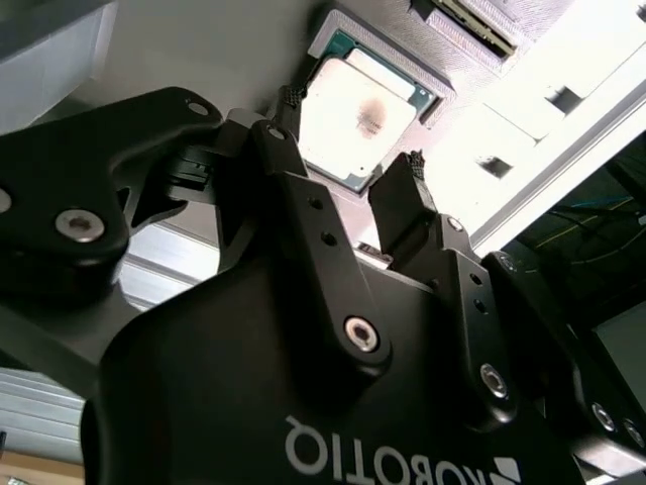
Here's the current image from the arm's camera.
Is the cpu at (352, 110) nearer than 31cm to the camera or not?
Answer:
yes
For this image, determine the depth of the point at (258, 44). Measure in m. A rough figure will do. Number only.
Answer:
0.16
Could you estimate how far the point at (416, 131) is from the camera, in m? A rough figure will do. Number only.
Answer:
0.18
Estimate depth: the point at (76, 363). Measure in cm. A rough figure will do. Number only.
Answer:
6
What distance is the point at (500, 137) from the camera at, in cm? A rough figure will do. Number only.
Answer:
19
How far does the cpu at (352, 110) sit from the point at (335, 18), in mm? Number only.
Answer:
35
